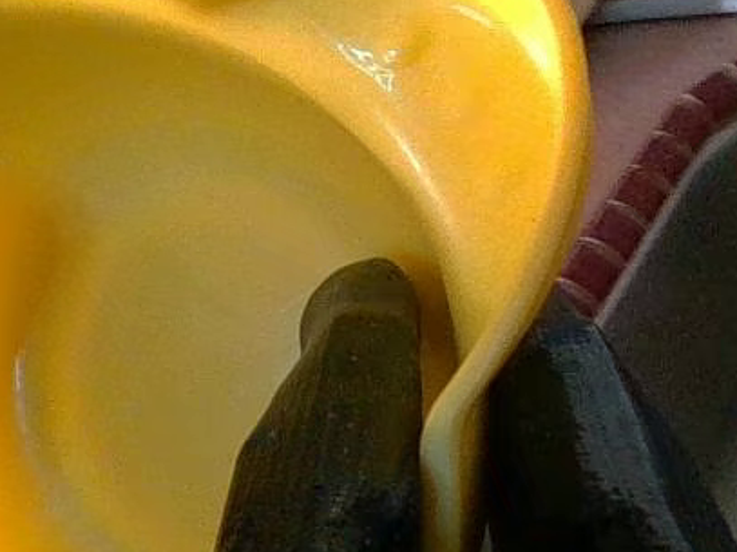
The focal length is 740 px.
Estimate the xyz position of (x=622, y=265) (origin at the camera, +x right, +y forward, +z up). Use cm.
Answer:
(8.7, 24.7, 0.4)

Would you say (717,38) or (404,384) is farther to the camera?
(717,38)

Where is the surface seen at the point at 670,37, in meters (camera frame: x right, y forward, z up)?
(0.125, 0.290, 0.099)

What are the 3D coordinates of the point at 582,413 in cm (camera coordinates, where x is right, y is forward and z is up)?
(1.8, 6.3, -1.2)

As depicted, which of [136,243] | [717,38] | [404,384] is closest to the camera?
[404,384]

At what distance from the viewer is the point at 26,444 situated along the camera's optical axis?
0.129m

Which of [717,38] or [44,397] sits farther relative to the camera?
[717,38]

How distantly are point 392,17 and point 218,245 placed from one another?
5.4 centimetres

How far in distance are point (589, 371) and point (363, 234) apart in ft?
0.147

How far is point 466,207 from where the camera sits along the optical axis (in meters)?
0.074

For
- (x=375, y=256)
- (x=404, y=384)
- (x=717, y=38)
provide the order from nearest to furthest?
(x=404, y=384) → (x=375, y=256) → (x=717, y=38)

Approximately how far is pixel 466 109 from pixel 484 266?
0.018 meters

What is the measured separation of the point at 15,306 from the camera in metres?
0.126

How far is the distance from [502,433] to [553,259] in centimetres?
1.6

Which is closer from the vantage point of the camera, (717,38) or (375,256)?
(375,256)

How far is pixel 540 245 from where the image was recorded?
64 mm

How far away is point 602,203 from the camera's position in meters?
0.249

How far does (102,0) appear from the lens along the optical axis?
7.8 centimetres

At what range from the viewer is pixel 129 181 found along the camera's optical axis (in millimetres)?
118

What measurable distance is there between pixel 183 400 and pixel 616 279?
170 mm

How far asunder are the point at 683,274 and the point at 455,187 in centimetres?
23.5

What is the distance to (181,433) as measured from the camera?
0.126m

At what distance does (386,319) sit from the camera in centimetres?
7.6
